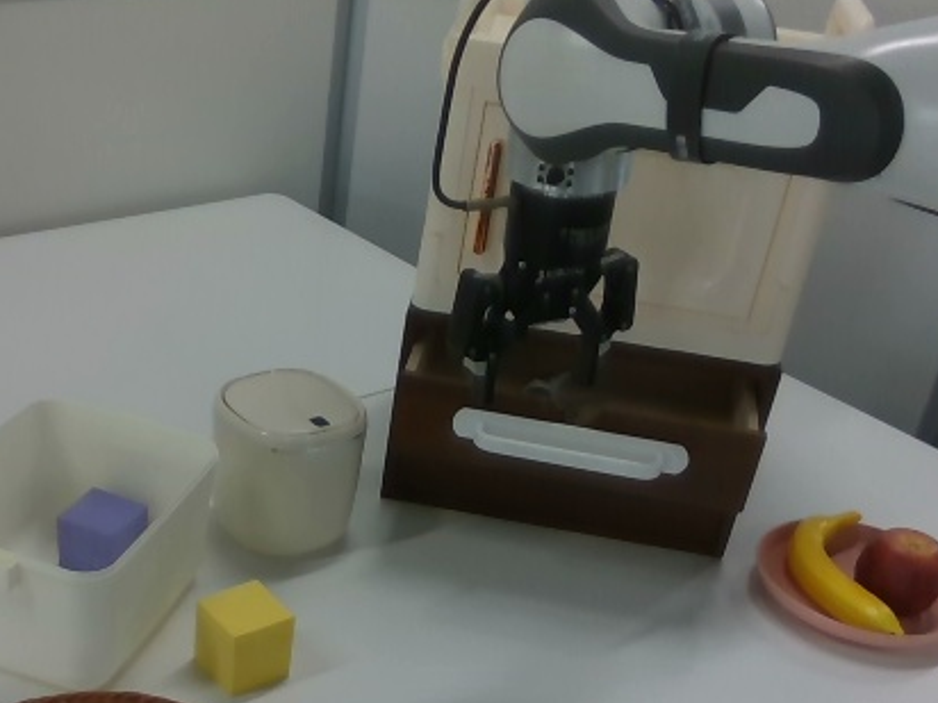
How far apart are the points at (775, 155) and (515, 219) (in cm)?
28.6
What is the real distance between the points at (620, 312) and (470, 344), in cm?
13.1
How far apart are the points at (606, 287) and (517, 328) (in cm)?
9.7
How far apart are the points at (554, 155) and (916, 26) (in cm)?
20.9
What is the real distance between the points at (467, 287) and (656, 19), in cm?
25.2
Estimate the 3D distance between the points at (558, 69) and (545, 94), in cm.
1.6
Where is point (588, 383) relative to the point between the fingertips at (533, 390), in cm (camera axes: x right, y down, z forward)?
4.3, -0.6, 0.6
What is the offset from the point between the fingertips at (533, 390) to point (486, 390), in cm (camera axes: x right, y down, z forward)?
-4.1, 0.3, -3.1
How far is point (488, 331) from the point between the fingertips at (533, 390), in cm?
6.8
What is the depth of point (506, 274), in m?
1.004
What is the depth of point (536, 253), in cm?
97.6
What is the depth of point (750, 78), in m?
0.705
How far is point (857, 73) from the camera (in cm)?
67.1
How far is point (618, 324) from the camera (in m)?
1.058
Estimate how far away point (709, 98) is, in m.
0.724
